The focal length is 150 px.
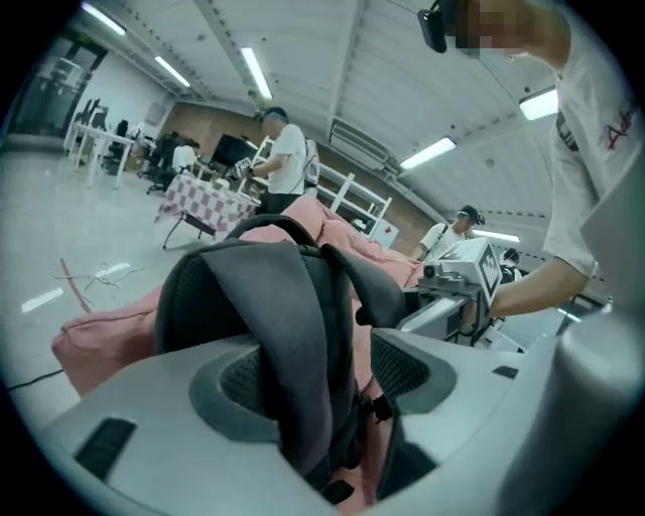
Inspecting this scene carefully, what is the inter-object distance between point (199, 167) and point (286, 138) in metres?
3.275

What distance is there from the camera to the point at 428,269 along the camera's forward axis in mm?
197

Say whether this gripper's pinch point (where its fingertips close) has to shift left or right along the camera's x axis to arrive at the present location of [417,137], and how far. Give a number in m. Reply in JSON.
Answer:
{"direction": "right", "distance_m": 1.564}

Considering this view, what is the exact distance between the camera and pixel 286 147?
1.073 meters

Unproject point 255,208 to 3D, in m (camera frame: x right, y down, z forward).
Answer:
(-0.678, -0.465, 1.366)

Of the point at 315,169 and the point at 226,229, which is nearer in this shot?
the point at 226,229

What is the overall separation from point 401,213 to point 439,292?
173.05 inches

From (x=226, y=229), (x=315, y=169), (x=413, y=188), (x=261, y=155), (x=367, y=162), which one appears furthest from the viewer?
(x=413, y=188)

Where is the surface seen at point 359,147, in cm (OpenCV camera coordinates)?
(71.2, -231.3, 282.1)

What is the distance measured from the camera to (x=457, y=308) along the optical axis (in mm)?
123

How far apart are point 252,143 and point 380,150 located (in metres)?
2.932

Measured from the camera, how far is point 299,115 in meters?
2.849

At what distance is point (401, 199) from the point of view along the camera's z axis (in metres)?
3.806

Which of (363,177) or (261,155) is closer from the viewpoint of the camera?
(261,155)

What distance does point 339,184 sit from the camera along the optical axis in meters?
3.530

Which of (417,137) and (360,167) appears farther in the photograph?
(360,167)

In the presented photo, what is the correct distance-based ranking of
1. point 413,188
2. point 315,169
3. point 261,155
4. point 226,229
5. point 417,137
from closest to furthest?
point 226,229
point 315,169
point 417,137
point 261,155
point 413,188

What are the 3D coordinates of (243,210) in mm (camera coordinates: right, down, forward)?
(-673, -377, 1136)

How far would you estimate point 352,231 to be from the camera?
531 millimetres

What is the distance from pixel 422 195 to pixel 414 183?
0.517m

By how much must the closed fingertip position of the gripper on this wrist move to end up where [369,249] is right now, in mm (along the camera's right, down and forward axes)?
(142, -77, 406)

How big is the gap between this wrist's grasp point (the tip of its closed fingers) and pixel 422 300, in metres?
0.144

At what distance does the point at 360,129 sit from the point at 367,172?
1.297 metres

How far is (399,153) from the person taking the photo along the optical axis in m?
2.703

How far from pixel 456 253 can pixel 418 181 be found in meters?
4.221

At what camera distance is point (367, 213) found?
127.31 inches
